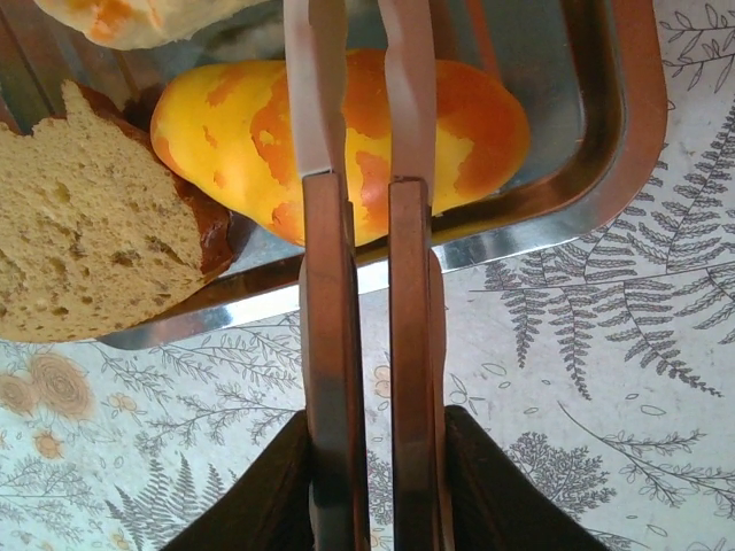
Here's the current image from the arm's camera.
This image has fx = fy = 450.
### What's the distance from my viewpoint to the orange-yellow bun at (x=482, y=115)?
Relative to the camera, the orange-yellow bun at (x=482, y=115) sits at a depth of 12.0 centimetres.

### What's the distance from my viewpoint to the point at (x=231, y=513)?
Relative to the camera, the point at (x=231, y=513) sits at a depth of 5.6 centimetres.

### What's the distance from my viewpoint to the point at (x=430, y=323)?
Relative to the camera, the point at (x=430, y=323) sits at a depth of 7.7 centimetres.

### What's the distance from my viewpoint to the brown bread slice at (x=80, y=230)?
Relative to the camera, the brown bread slice at (x=80, y=230) sits at a depth of 17.4 centimetres.

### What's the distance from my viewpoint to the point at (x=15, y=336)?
Relative to the camera, the point at (x=15, y=336) sits at a depth of 19.1 centimetres.

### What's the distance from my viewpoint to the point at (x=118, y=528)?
Relative to the camera, the point at (x=118, y=528) sits at a depth of 29.1 centimetres.

